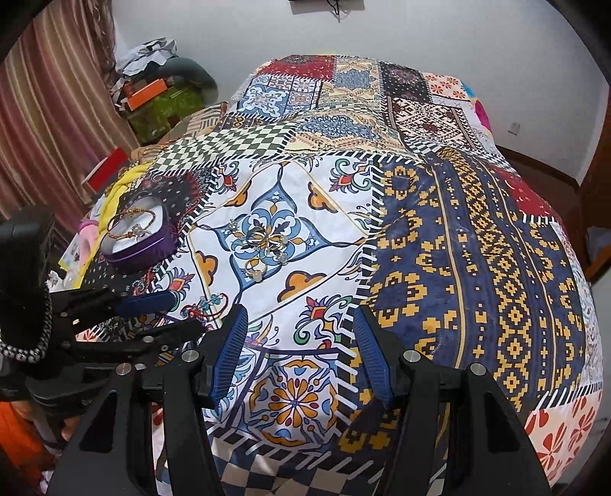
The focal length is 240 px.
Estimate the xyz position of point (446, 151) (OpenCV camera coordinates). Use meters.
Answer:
(0.196, -0.133, 0.245)

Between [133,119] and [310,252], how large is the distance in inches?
72.06

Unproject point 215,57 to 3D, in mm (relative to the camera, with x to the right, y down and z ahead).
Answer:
(-565, -1352, 1138)

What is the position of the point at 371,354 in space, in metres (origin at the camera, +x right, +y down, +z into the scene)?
(0.030, 0.041, 0.085)

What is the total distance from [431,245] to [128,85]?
6.267 ft

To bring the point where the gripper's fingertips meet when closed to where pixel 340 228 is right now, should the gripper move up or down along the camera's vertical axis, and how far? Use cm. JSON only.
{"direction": "up", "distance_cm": 5.9}

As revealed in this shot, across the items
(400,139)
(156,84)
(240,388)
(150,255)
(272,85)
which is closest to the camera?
(240,388)

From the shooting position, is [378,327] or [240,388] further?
[240,388]

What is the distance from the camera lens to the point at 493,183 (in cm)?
16.3

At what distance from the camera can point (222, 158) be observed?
0.283 metres

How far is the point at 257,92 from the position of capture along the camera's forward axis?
1.728 feet

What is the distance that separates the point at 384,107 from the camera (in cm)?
47.8

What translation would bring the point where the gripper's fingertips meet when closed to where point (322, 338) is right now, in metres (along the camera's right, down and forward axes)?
(0.015, 0.017, 0.011)

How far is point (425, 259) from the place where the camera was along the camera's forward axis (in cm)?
14.1

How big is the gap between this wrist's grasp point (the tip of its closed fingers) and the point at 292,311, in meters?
0.048

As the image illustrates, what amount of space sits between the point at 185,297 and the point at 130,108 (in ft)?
5.633

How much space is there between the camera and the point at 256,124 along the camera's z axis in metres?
0.511

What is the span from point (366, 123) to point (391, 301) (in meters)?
0.359

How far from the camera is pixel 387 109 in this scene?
18.72 inches

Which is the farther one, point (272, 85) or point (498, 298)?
point (272, 85)

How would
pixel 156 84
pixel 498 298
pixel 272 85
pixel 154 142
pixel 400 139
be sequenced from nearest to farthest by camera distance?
1. pixel 498 298
2. pixel 400 139
3. pixel 272 85
4. pixel 156 84
5. pixel 154 142

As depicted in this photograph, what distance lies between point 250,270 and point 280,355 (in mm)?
80

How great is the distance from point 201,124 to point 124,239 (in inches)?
36.66

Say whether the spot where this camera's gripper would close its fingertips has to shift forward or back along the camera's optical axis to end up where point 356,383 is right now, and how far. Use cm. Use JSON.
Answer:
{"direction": "back", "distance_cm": 2.0}

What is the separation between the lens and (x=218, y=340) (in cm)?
8.5

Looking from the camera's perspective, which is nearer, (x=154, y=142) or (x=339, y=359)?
(x=339, y=359)

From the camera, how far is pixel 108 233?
0.715ft
